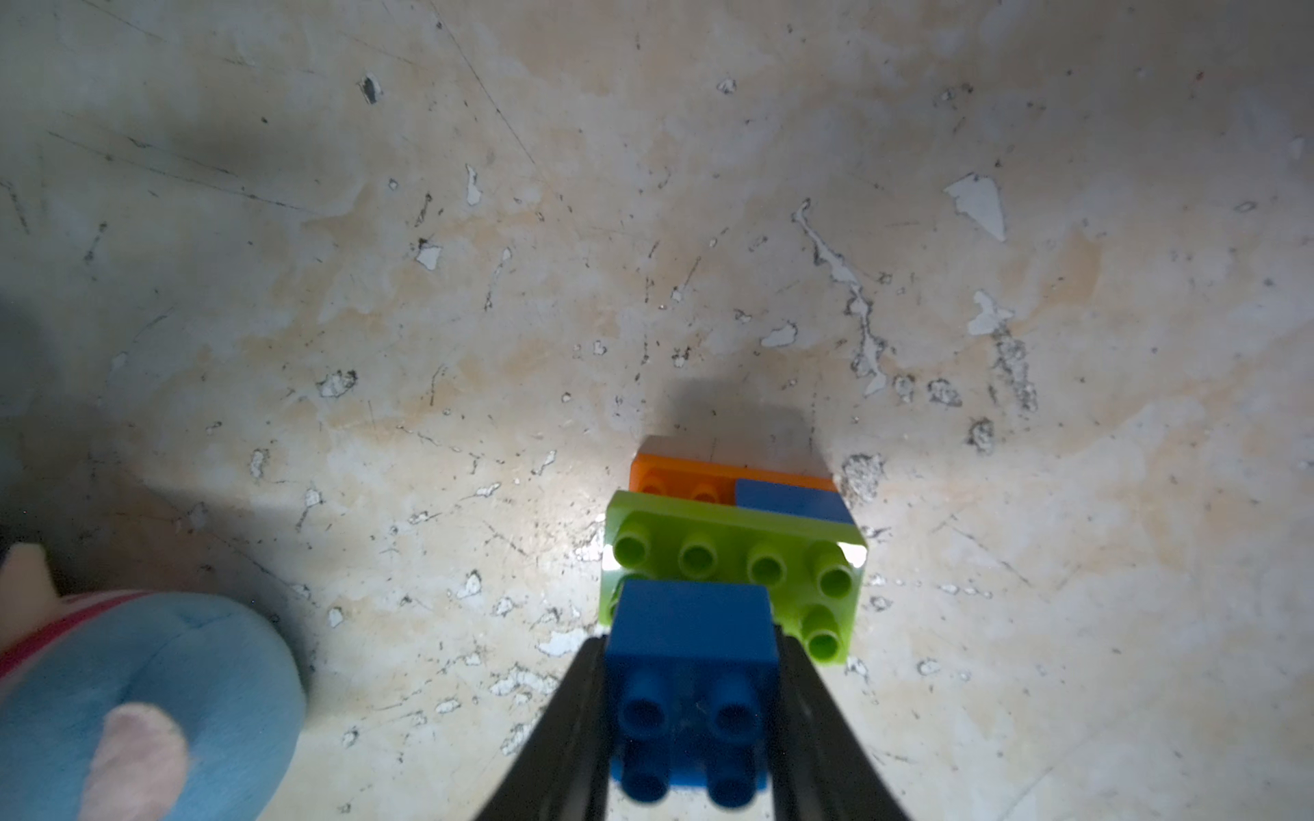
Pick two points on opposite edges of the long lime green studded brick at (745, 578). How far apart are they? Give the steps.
Actual size ≈ 6.0 cm
Edge pixels: (604, 554), (858, 598)
Size in the image = sqrt((858 - 604)^2 + (598 - 554)^2) = 258 px
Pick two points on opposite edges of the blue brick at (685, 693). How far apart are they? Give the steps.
Actual size ≈ 2.9 cm
Edge pixels: (608, 689), (774, 698)
Size in the image = sqrt((774 - 608)^2 + (698 - 689)^2) = 166 px
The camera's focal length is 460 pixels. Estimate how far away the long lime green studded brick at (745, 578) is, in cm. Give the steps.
Distance from the camera = focal length * actual size / size in the image = 460 * 6.0 / 258 = 10.7 cm
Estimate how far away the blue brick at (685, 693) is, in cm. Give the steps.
Distance from the camera = focal length * actual size / size in the image = 460 * 2.9 / 166 = 8.0 cm
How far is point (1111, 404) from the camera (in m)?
0.134
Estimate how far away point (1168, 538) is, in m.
0.141
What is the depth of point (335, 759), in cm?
18.6
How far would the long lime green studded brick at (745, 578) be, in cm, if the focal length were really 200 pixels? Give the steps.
Distance from the camera = focal length * actual size / size in the image = 200 * 6.0 / 258 = 4.7 cm
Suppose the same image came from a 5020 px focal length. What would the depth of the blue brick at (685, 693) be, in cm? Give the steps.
Distance from the camera = focal length * actual size / size in the image = 5020 * 2.9 / 166 = 87.7 cm
